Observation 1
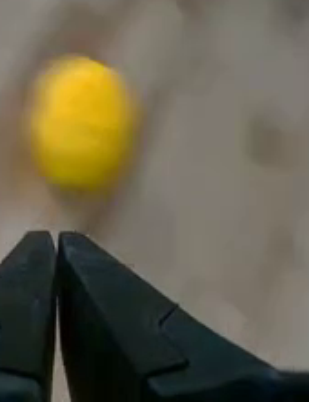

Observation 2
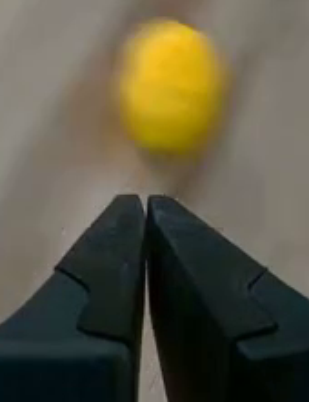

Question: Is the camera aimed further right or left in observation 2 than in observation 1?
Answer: Left.

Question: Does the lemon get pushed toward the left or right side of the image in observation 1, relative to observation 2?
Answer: Left.

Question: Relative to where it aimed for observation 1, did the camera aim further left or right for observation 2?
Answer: Left.

